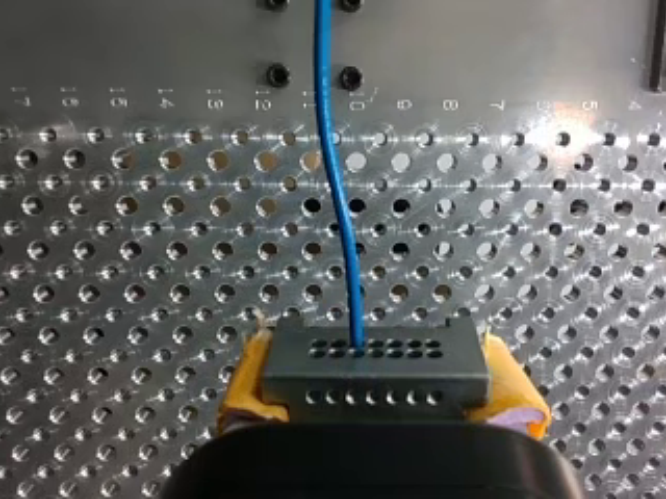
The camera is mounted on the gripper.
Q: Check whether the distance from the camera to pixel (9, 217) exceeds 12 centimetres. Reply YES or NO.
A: YES
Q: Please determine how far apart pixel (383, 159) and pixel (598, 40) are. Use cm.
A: approx. 10.2 centimetres
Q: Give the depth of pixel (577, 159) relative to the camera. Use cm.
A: approx. 27.8 centimetres
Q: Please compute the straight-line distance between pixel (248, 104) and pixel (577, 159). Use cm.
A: approx. 14.7 centimetres
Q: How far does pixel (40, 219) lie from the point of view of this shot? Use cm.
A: approx. 28.2 centimetres
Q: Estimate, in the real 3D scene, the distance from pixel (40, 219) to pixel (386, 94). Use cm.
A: approx. 15.9 centimetres
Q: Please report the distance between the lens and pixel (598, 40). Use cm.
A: approx. 26.2 centimetres
